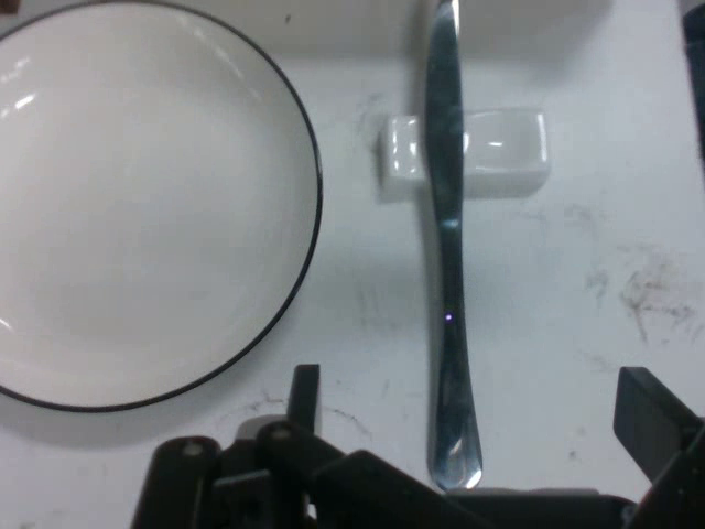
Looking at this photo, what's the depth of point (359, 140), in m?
0.313 meters
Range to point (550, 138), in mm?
312 millimeters
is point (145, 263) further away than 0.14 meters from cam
yes
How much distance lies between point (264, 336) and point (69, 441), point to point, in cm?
9.6 centimeters
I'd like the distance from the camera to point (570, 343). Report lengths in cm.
29.1 centimeters
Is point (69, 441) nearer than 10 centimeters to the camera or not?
no
